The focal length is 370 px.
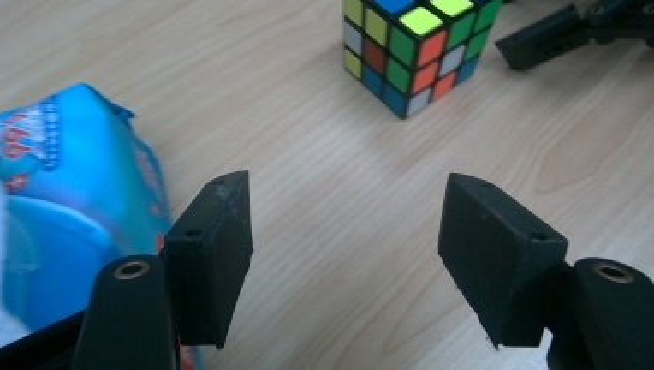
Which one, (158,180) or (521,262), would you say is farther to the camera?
(158,180)

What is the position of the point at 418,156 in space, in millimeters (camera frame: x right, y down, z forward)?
(49, -15, 200)

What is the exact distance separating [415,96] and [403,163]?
3.6cm

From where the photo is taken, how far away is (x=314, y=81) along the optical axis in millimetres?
231

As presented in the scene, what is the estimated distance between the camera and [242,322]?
16.4 cm

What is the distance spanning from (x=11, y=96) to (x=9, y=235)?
184mm

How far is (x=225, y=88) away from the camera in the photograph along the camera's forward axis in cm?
23.2

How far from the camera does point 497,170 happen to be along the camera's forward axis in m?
0.19

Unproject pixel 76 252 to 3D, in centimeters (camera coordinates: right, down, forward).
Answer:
(-8.1, 2.2, 11.6)

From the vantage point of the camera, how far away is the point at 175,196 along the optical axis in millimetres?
197

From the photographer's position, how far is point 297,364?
0.15 m

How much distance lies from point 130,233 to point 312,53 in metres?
0.16

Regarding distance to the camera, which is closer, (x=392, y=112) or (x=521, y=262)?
(x=521, y=262)

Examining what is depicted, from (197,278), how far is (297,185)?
12.7 centimetres

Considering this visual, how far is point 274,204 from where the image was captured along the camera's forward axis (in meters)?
0.19

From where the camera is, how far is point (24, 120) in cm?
13.9

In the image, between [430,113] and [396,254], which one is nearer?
[396,254]
